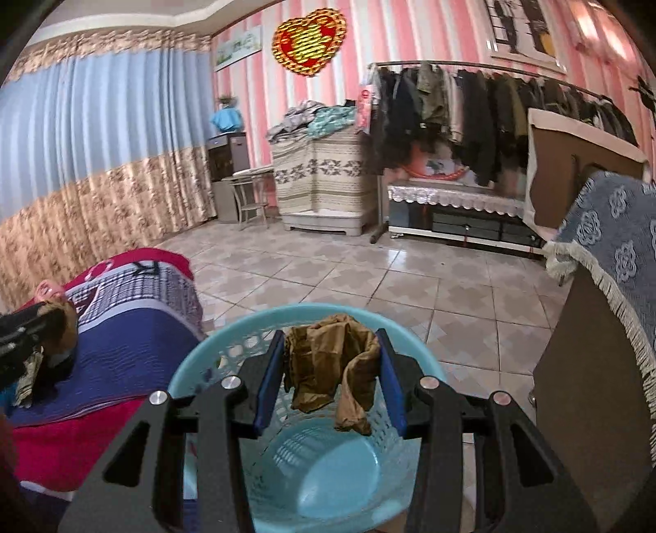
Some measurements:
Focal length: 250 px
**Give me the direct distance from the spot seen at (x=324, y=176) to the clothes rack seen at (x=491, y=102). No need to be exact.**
1.3 m

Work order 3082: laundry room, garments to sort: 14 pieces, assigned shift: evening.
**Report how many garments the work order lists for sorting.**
The work order lists 14 pieces to sort.

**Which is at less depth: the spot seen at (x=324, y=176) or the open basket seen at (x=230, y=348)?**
The open basket

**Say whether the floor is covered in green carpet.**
No, it is tiled.

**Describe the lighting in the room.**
Bright and fairly even indoor light.

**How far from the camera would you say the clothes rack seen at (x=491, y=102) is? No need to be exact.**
1.1 m

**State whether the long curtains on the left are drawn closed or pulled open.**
The curtains are drawn closed.

